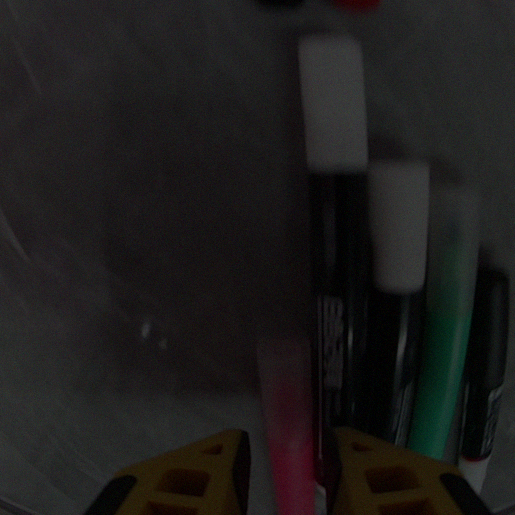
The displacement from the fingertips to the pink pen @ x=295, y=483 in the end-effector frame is 1 millimetre to the left, 31 millimetres down and 2 millimetres forward.
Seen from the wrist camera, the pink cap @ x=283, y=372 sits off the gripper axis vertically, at 15 millimetres up.
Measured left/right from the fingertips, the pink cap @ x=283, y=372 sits 5 millimetres to the left.
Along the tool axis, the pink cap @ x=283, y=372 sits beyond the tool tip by 14 millimetres.
